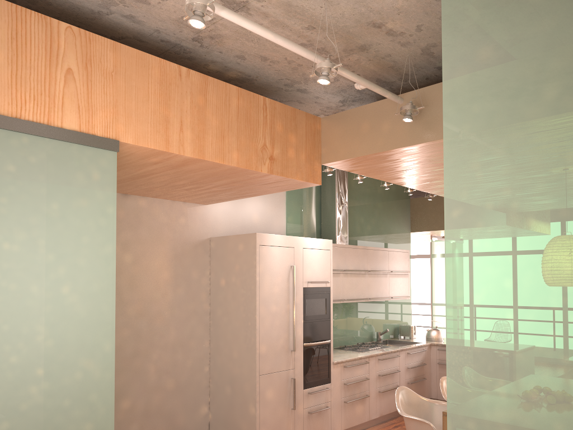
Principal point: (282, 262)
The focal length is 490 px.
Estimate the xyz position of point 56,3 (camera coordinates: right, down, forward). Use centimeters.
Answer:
(-129, -148, 282)

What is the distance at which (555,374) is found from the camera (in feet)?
6.39

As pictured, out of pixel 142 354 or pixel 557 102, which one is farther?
pixel 142 354

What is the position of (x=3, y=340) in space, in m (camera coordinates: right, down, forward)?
(-1.35, 0.37, 2.38)

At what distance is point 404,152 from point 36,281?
2.70m

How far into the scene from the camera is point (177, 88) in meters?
3.14

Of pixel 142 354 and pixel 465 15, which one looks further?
pixel 142 354

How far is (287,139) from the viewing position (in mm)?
3878

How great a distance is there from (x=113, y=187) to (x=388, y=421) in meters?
4.91

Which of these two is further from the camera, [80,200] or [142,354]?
[142,354]

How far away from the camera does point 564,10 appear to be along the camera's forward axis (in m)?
1.96

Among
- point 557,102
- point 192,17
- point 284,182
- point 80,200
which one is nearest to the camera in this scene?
point 557,102

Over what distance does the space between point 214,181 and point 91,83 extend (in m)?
1.39

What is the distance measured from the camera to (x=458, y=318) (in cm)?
223

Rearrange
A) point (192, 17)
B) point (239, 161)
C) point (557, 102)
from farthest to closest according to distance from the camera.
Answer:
point (239, 161) > point (192, 17) > point (557, 102)

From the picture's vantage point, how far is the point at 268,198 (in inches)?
233

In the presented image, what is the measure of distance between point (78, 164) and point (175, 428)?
3119mm

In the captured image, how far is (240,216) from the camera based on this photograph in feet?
18.4

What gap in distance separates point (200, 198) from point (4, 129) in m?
2.49

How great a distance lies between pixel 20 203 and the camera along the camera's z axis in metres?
2.45

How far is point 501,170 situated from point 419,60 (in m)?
1.80

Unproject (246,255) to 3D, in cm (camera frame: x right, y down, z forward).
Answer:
(-36, -8, 487)

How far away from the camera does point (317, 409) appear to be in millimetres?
5369
